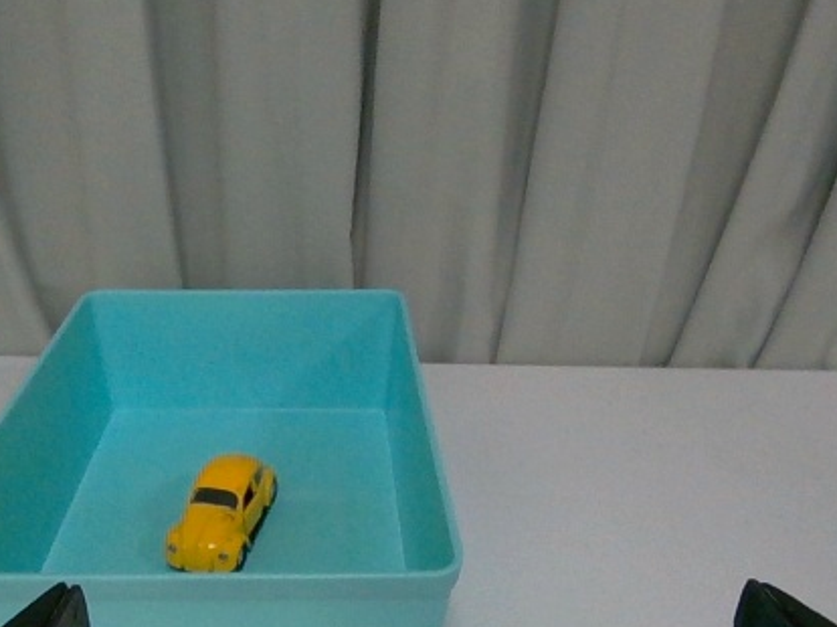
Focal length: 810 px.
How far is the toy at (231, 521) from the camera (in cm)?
47.5
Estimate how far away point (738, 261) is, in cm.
58.9
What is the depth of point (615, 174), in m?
0.552
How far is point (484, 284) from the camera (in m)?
0.603
